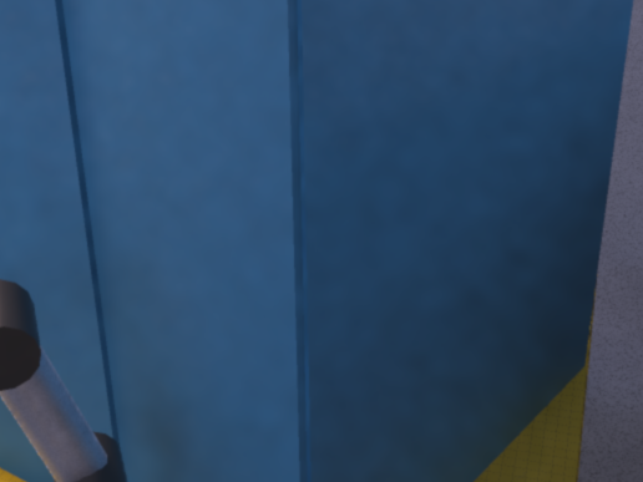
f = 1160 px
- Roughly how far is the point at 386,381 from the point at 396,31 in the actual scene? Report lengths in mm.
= 286
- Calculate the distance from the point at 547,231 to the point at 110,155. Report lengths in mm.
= 417
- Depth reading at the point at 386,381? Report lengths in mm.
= 889
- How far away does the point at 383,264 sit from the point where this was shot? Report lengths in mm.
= 824
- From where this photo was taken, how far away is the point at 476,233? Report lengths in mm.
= 925
